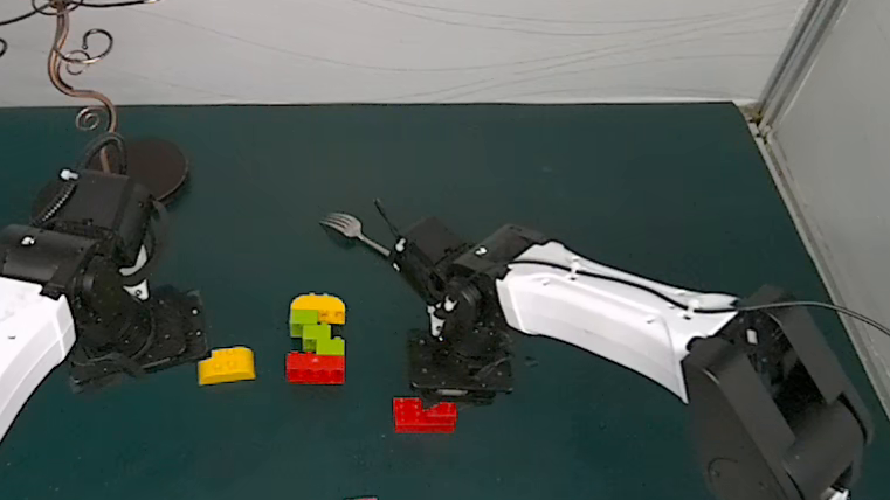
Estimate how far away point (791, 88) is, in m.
1.210
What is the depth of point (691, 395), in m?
0.518
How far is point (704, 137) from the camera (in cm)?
123.6
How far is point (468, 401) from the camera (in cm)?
83.6
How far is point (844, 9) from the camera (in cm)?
110.7
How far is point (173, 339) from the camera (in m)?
0.729
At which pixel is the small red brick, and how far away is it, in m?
(305, 368), 0.959 m
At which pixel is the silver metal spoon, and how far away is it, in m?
(347, 226), 1.102 m
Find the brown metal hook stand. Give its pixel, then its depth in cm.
(159, 169), 114.1 cm
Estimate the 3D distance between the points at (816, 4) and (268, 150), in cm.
75.4
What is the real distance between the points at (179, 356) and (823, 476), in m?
0.476
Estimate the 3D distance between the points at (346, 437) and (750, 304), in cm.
51.2
